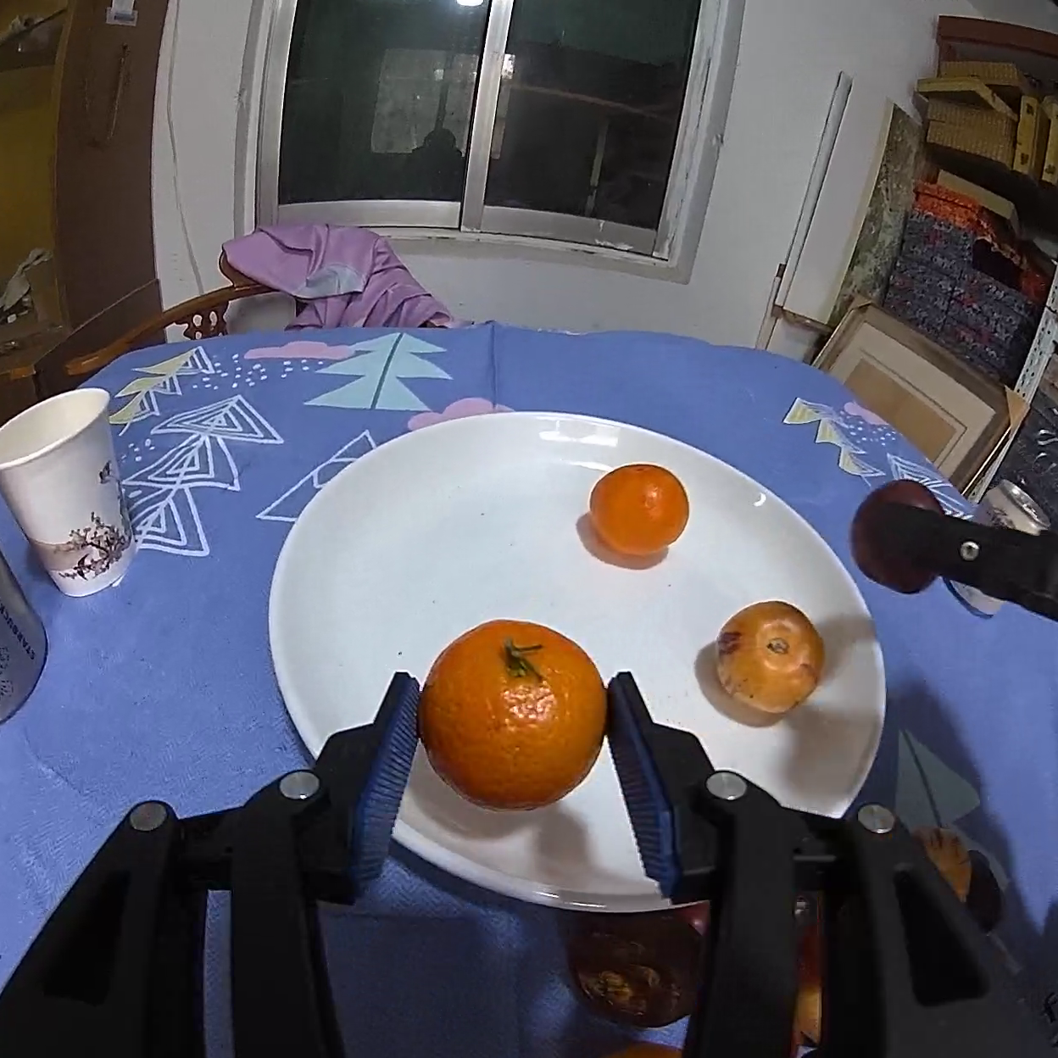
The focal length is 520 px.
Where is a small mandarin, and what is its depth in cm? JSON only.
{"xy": [637, 509], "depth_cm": 23.0}
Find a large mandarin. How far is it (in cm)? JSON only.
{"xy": [513, 715], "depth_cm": 10.1}
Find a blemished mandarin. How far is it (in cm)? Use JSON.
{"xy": [771, 664], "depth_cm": 17.2}
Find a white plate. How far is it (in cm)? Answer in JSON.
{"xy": [383, 542], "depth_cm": 23.1}
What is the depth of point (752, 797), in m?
0.069
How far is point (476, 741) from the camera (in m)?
0.101
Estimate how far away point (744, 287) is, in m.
1.235
